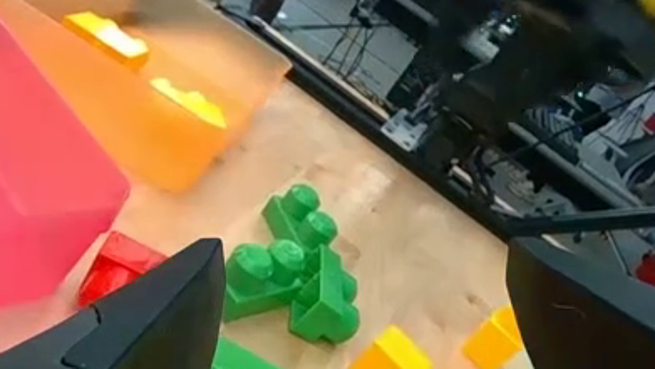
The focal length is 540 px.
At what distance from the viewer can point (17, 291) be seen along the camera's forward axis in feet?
0.803

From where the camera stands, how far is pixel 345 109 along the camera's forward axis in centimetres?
73.8

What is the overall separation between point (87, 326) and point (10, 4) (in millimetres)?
353

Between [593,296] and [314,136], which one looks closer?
[593,296]

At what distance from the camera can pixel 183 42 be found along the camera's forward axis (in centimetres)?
58.3

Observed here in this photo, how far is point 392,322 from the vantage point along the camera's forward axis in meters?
0.421

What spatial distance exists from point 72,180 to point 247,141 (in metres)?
0.258

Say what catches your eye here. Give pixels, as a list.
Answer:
- orange tray (131,69)

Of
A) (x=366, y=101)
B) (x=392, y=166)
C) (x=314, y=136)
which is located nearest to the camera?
(x=314, y=136)

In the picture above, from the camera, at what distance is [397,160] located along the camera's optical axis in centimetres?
73.0

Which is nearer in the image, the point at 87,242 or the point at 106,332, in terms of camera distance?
the point at 106,332

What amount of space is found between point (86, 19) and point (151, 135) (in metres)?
0.162

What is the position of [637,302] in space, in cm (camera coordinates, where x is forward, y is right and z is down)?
(7.6, 4.3, 1.6)

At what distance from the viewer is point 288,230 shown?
0.404 metres

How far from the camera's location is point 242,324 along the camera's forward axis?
1.090ft

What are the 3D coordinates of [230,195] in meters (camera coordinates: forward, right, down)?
(0.434, -0.078, 0.009)

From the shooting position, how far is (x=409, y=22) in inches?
48.18

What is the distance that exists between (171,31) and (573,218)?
0.550m
